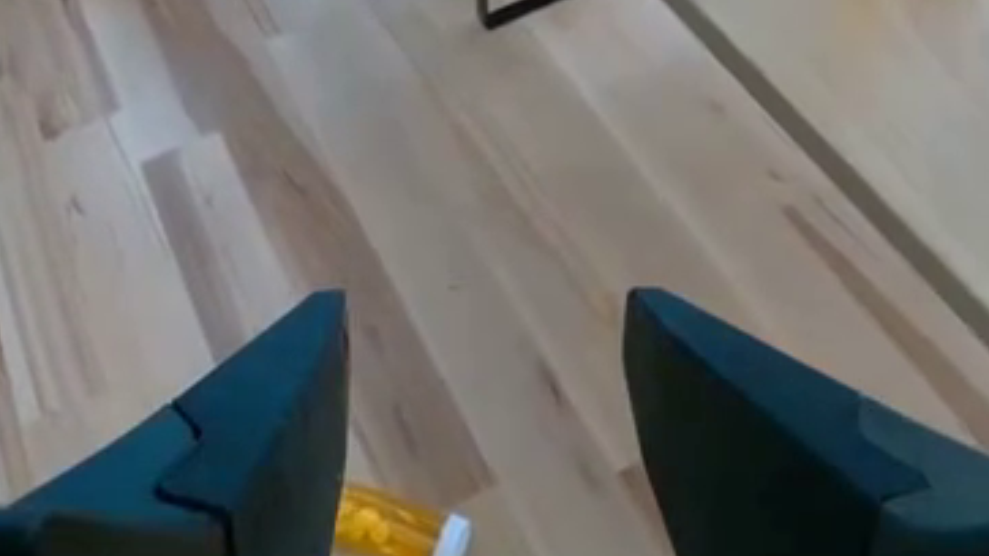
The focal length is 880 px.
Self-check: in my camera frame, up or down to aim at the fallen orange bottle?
Down.

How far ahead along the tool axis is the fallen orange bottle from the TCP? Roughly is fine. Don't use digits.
Seven inches.

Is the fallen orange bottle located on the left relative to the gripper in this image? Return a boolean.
True

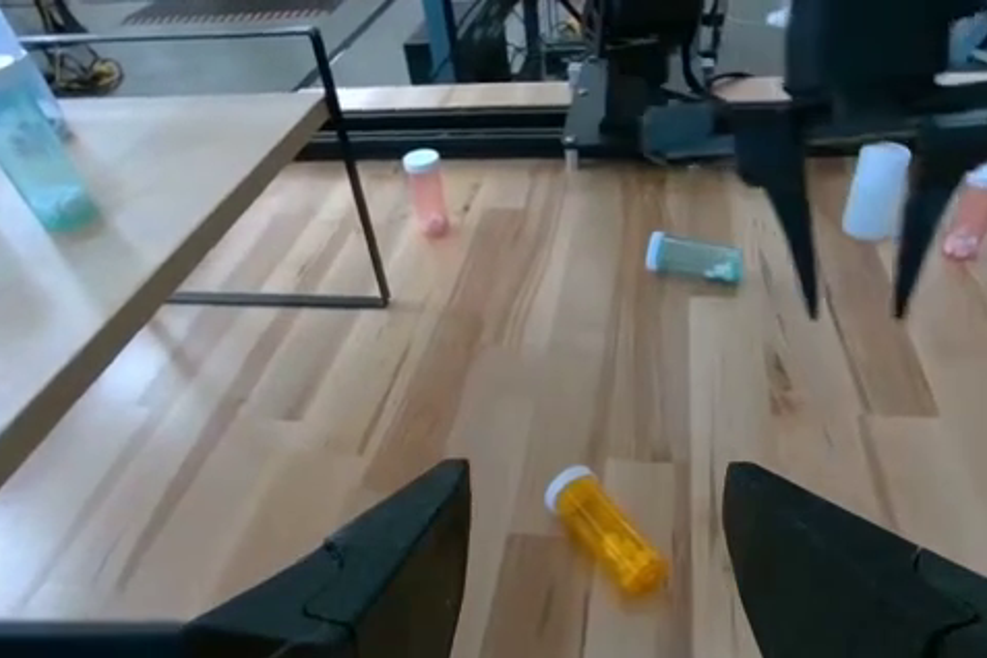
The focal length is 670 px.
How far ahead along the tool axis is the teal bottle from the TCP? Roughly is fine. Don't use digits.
Fourteen inches.

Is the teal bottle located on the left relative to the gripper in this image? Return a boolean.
False

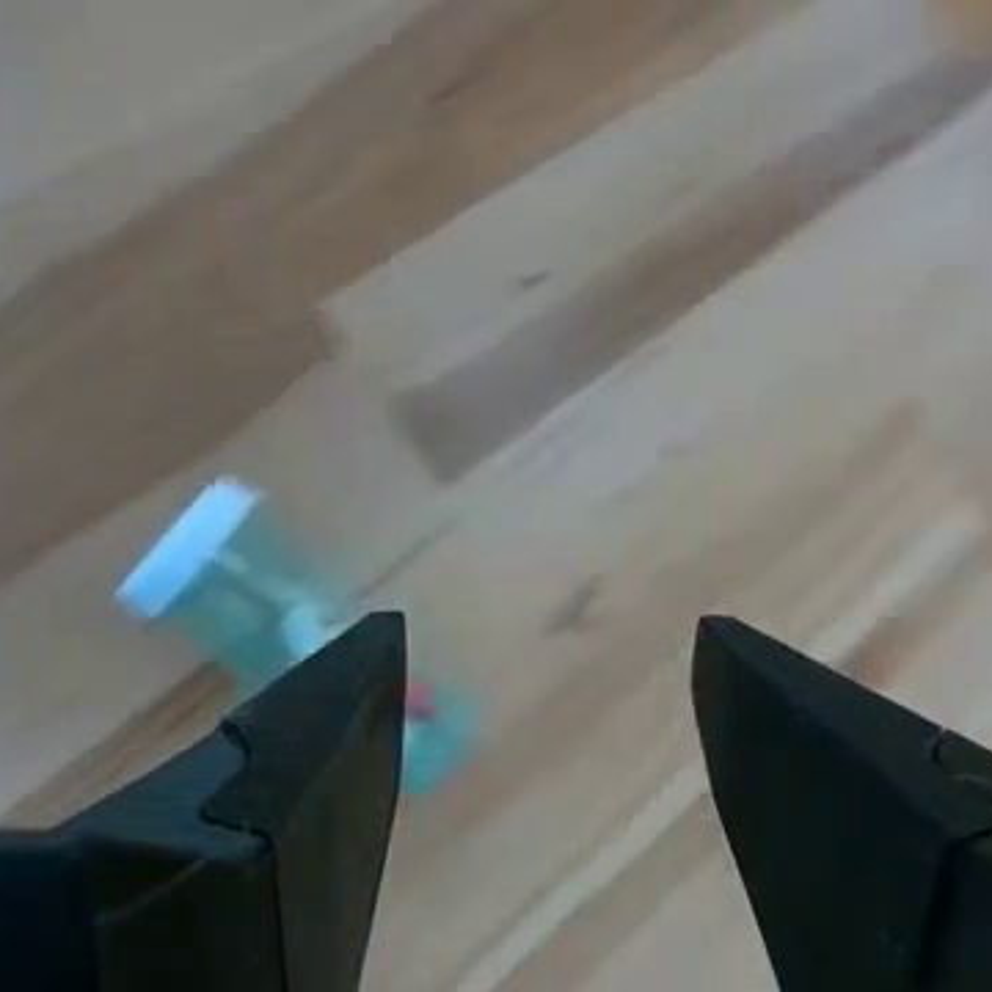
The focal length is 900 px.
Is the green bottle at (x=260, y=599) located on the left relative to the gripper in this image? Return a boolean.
True

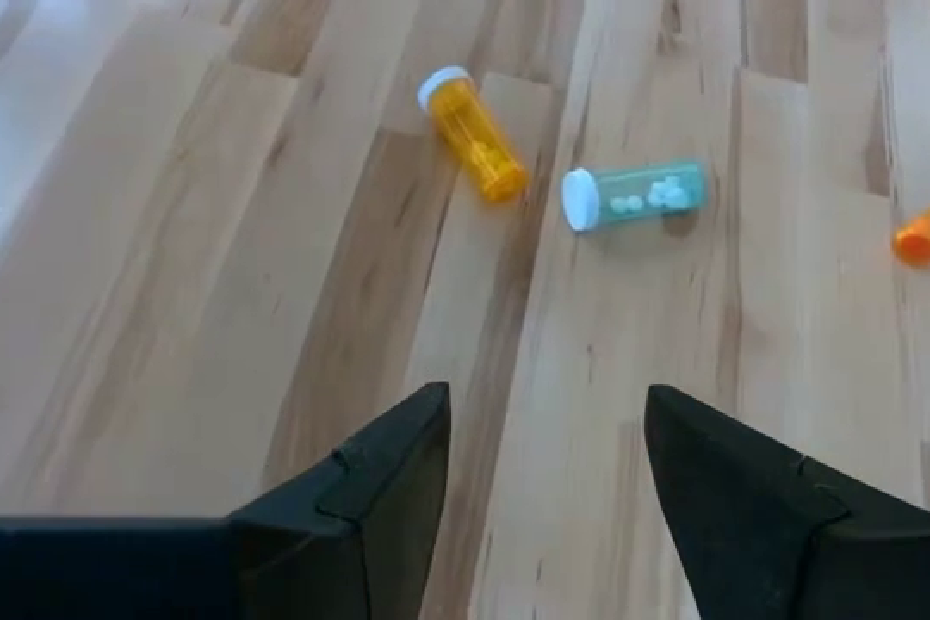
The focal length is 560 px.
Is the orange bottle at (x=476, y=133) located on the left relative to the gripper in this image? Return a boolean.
True

